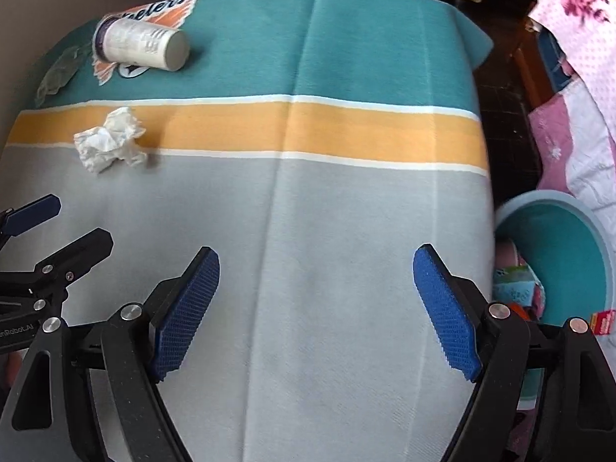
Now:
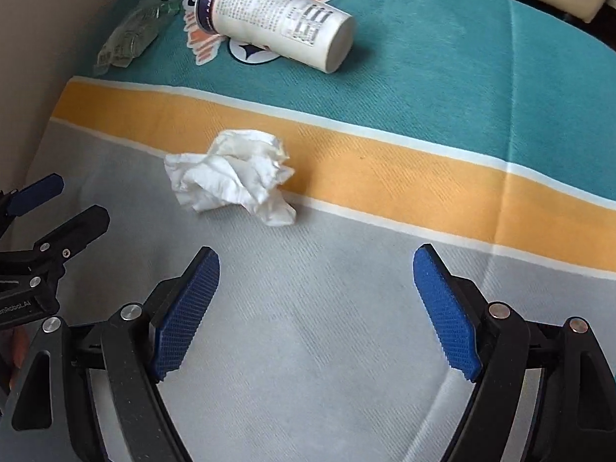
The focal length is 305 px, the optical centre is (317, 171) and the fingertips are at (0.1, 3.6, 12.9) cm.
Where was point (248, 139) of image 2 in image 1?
[119, 114]
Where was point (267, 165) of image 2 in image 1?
[128, 127]
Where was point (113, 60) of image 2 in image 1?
[47, 92]
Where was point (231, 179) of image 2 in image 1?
[106, 137]
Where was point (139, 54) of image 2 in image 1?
[64, 84]
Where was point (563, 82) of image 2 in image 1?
[358, 32]
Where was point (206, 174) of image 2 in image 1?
[94, 138]
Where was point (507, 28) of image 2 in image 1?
[308, 8]
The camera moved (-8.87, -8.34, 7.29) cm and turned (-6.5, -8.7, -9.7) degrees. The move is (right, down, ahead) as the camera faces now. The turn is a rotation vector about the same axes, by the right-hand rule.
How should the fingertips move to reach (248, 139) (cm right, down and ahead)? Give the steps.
Same point in image 1: (119, 114)
Lens distortion: too large to triangulate
Estimated depth ≈ 16.1 cm
Right of the camera = (x − centre x) × depth / focal length = (248 − 317) × 16.1 / 305 = -3.6 cm
Down from the camera = (y − centre y) × depth / focal length = (139 − 171) × 16.1 / 305 = -1.7 cm
From the fingertips = (right, down, depth) − fingertips = (-3.6, -1.7, 16.1) − (0.1, 3.6, 12.9) = (-3.7, -5.3, 3.2) cm
Between the fingers? no
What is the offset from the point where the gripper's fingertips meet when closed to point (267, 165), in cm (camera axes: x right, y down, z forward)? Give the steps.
Same point in image 1: (128, 127)
Lens distortion: too large to triangulate
Estimated depth ≈ 16.3 cm
Right of the camera = (x − centre x) × depth / focal length = (267 − 317) × 16.3 / 305 = -2.7 cm
Down from the camera = (y − centre y) × depth / focal length = (165 − 171) × 16.3 / 305 = -0.3 cm
From the fingertips = (right, down, depth) − fingertips = (-2.7, -0.3, 16.3) − (0.1, 3.6, 12.9) = (-2.8, -3.9, 3.4) cm
Between the fingers? no
